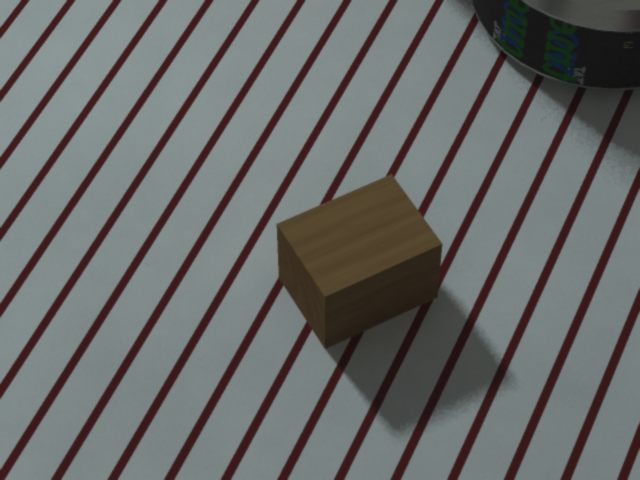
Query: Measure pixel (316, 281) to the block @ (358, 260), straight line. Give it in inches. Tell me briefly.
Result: I'd say 0.5 inches.
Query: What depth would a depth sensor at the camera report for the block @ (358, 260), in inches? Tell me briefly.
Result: It's roughly 18.3 inches from the lens.
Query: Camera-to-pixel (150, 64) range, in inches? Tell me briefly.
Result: 21.4 inches.
